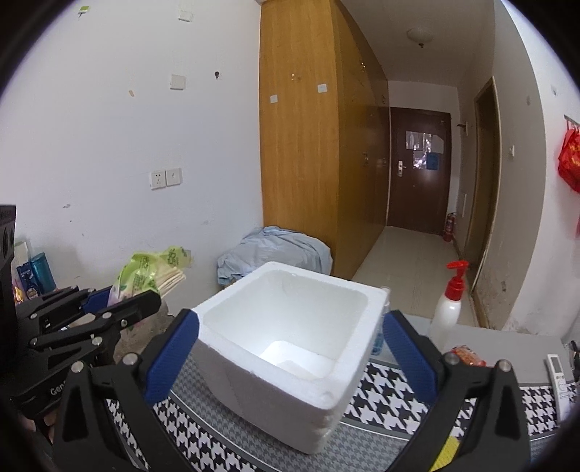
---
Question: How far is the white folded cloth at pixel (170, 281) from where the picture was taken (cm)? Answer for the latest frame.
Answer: ~16.4 centimetres

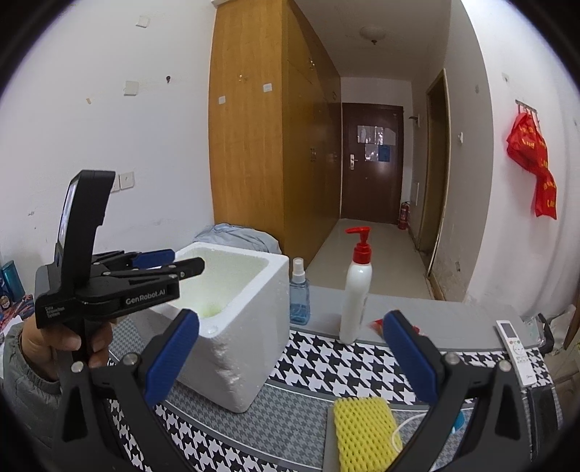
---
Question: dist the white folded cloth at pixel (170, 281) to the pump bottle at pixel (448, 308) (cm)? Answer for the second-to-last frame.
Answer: ~32.7 centimetres

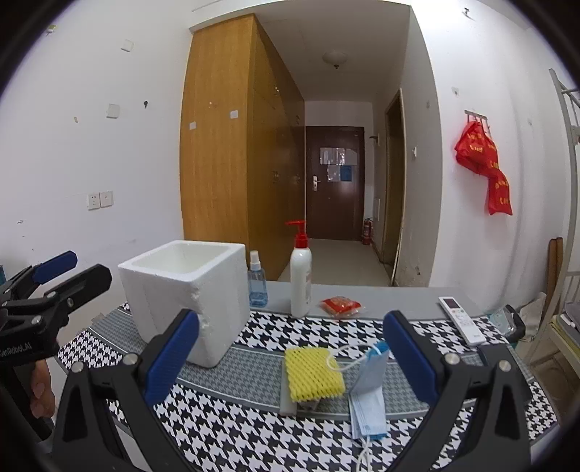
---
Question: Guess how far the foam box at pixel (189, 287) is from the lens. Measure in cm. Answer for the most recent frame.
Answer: ~25.9 centimetres

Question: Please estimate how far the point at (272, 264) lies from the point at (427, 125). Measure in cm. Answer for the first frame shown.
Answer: ~374.1 centimetres

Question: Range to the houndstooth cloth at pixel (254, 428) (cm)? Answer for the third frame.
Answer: ~20.5 centimetres

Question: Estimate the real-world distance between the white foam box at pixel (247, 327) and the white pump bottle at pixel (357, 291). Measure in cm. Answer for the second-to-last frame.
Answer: ~17.5 centimetres

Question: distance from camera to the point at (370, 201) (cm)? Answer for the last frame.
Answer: ~367.3 centimetres

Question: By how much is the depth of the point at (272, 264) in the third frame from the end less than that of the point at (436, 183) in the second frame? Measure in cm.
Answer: 179.3 centimetres

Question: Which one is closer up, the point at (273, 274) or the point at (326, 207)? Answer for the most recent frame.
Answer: The point at (273, 274)

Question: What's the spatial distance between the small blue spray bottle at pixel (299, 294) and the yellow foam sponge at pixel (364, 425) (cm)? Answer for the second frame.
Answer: ~25.0 centimetres

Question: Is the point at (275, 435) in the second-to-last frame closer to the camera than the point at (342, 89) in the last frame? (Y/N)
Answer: Y

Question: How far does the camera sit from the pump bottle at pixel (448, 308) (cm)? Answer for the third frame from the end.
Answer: ~23.7 centimetres

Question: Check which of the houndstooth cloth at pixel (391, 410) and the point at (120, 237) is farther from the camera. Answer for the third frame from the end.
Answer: The point at (120, 237)

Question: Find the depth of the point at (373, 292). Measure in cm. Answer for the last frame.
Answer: ~54.5 centimetres

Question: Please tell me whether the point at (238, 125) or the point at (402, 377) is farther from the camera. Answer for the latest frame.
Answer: The point at (238, 125)

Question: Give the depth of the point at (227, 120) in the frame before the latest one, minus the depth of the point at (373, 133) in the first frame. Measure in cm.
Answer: -62.9 centimetres

